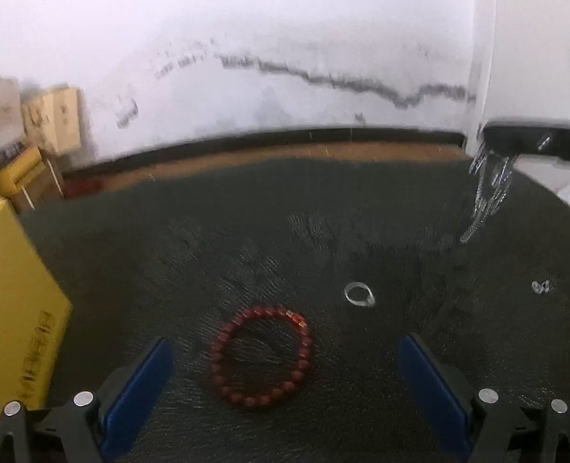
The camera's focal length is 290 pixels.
Q1. What's the depth of the surface at 251,354 in this frame?
A1. 16.1 centimeters

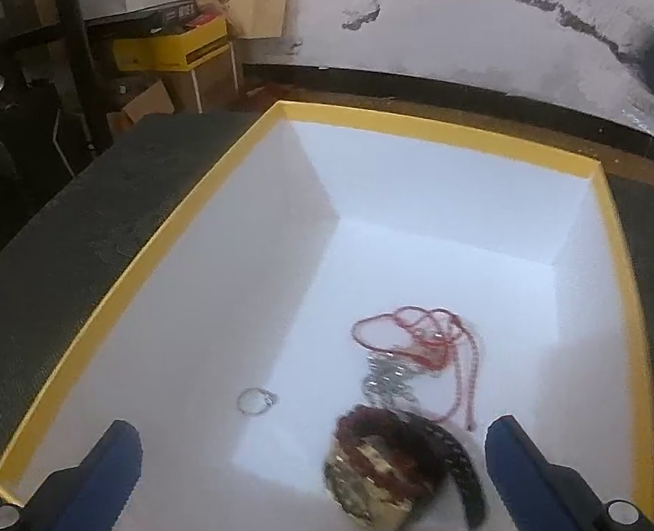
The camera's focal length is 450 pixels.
Q2. What's the depth of the surface at 158,32 in this frame?
A2. 105.2 centimeters

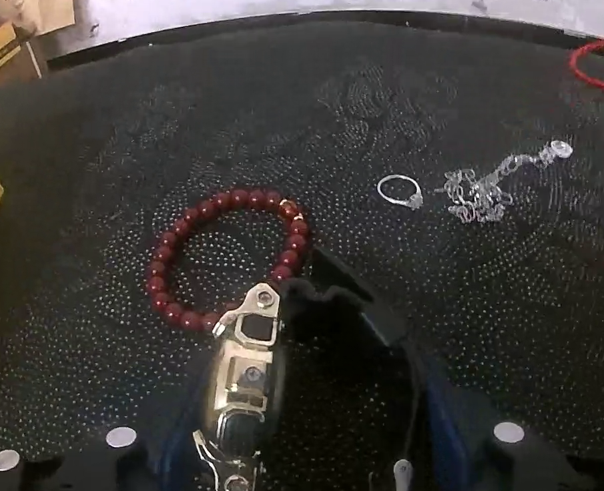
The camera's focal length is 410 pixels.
Q3. What's the depth of the surface at 101,75 in this frame?
A3. 30.2 centimeters

